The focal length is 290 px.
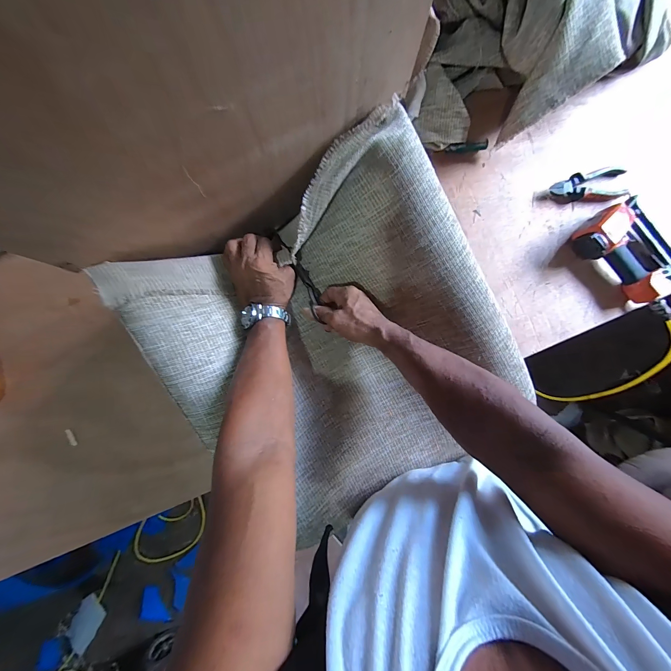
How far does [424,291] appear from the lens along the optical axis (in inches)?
16.53

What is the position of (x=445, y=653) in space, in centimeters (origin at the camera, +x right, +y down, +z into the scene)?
(6.5, 18.8, 16.8)

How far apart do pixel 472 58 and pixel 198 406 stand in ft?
2.37

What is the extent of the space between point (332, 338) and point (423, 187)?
0.26 metres

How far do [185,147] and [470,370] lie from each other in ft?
1.29

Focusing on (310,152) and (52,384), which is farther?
(52,384)

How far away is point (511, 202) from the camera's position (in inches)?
23.17

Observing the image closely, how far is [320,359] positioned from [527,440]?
0.946 ft

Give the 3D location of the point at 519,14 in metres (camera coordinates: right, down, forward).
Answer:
(0.290, -0.506, 0.449)

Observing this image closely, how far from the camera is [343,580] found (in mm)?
228

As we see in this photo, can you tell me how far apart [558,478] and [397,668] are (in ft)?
0.65

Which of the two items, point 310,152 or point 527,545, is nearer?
point 527,545

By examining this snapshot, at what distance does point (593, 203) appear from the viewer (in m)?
0.58

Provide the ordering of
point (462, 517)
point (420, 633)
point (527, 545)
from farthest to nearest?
point (462, 517) > point (527, 545) > point (420, 633)

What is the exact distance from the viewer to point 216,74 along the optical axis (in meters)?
0.23

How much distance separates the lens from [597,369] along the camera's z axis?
112.1 cm

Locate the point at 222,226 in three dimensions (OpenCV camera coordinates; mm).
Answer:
(-168, -162, 425)

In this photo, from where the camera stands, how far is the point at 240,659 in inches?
6.56

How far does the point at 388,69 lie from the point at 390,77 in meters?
0.01

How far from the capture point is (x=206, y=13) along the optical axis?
0.647ft

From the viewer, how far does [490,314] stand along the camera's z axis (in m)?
0.41

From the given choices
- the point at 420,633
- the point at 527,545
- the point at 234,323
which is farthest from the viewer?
the point at 234,323
